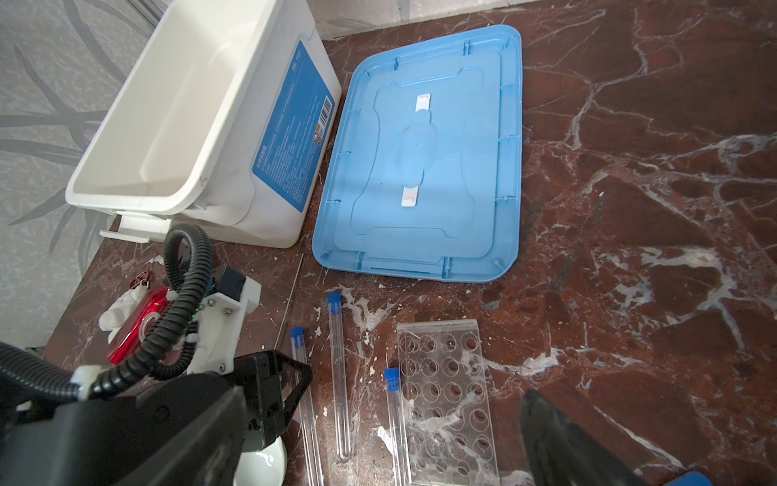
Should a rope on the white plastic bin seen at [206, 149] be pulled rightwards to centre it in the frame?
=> yes
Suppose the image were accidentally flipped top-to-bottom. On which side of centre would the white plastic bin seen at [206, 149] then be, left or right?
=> left
